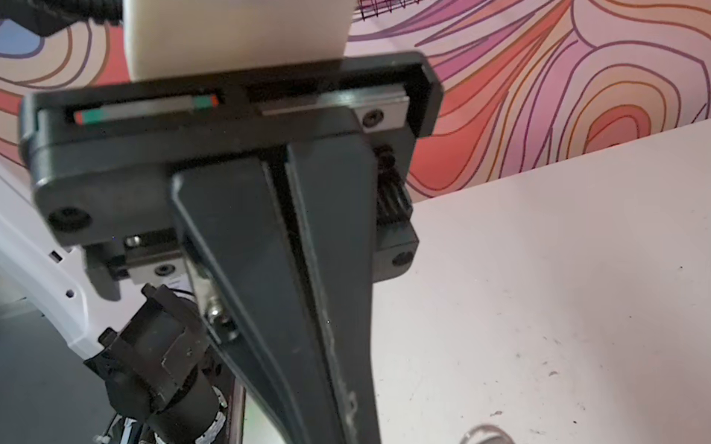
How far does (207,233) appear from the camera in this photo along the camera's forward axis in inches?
4.06

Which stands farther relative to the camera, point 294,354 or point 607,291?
point 607,291

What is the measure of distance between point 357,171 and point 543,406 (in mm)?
374

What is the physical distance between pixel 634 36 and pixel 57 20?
26.94 inches

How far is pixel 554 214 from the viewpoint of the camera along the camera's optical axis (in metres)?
0.605

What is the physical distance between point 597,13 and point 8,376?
83.7cm

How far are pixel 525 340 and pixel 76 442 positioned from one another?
0.462m

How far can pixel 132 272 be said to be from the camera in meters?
0.149

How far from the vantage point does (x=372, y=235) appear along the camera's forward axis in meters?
0.111

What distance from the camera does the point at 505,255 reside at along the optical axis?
570mm

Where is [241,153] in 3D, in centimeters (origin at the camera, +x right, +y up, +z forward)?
(-2.5, 1.3, 11.3)

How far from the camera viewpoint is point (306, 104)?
0.127 meters

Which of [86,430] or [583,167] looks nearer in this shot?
[86,430]

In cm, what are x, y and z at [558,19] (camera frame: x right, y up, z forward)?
(25.4, 23.2, 64.3)

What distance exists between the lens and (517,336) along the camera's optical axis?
0.476 m

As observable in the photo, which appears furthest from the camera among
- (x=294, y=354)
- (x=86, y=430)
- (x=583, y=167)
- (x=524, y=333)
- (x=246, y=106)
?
(x=583, y=167)

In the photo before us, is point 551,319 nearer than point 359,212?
No

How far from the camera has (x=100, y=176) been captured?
0.105 m

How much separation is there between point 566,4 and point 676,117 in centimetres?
25.1

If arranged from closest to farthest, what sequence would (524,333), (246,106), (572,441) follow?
1. (246,106)
2. (572,441)
3. (524,333)

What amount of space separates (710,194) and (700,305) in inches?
6.80

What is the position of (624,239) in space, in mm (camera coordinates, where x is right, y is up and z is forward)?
(297, -21, 544)

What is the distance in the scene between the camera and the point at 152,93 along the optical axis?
118mm
